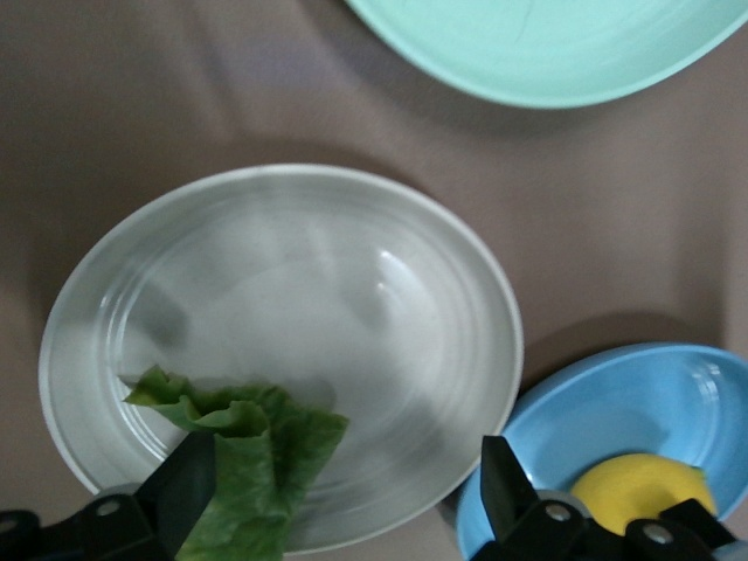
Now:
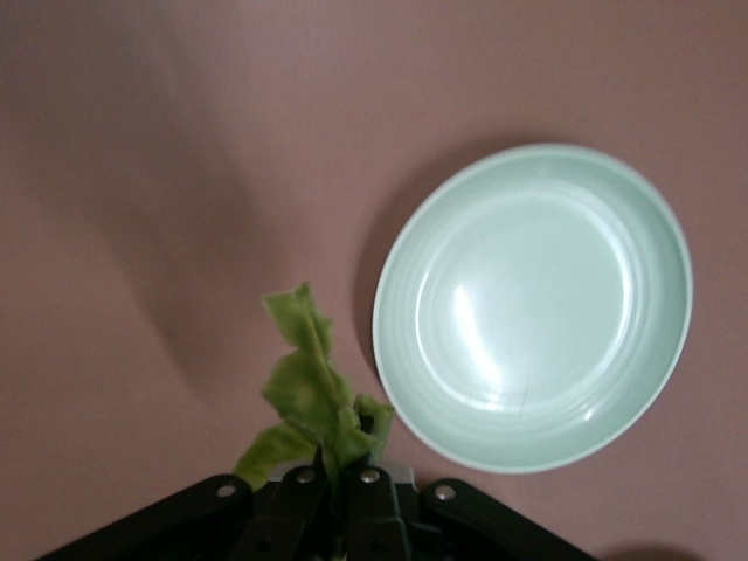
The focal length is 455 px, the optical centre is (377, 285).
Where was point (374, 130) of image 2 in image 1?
out of view
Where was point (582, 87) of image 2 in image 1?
out of view
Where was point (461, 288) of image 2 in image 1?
out of view
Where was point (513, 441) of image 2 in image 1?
[505, 55]
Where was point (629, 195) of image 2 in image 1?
out of view
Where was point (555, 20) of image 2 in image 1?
out of view
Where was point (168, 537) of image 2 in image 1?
on the gripper
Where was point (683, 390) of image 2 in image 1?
out of view
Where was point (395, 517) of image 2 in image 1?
on the gripper
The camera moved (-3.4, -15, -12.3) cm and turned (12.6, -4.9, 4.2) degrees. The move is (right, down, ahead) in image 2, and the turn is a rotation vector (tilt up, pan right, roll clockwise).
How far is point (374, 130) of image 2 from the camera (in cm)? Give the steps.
In image 1: out of view, so can't triangulate
Depth by eye ~ 25.7 cm
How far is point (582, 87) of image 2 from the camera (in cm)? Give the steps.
In image 1: out of view, so can't triangulate
Depth by eye ~ 26.8 cm
